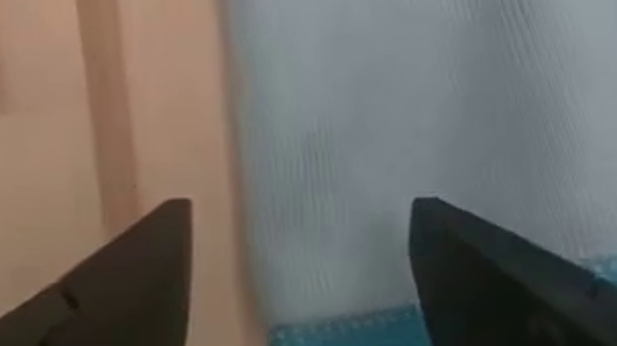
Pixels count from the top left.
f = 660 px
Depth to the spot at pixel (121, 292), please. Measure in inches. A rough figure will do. 3 inches
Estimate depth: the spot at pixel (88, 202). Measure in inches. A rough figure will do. 5 inches
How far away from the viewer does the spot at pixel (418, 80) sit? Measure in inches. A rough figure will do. 5 inches
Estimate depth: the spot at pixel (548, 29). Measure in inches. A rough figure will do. 5 inches
